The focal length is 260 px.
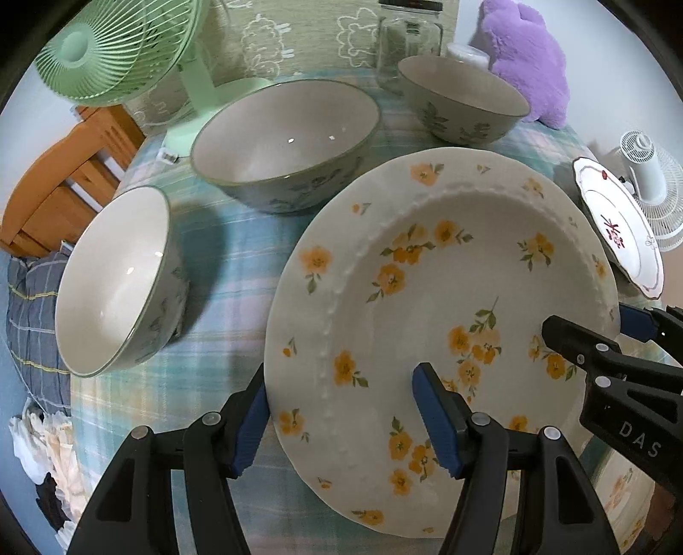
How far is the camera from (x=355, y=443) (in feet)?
0.33

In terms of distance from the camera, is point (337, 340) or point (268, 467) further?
point (268, 467)

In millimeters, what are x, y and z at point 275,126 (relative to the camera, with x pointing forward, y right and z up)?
(171, -55, 136)

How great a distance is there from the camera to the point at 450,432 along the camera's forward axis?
0.07m

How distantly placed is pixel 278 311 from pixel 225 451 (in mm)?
58

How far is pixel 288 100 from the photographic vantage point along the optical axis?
0.16 metres

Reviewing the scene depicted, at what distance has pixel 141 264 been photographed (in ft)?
0.49

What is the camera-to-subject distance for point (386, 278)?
118mm

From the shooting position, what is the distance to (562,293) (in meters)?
0.11

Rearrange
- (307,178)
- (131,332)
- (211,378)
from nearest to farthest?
1. (131,332)
2. (307,178)
3. (211,378)

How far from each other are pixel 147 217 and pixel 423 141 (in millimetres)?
242

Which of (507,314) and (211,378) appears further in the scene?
(211,378)

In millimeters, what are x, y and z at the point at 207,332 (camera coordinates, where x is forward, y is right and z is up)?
(163, -94, -24)

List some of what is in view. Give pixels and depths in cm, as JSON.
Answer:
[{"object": "bench", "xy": [239, 273], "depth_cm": 17.6}]

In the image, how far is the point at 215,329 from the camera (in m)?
0.16

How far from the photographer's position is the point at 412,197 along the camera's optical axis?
10.6 centimetres

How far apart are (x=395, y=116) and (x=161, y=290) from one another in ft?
0.89

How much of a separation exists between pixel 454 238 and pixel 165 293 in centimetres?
14.8
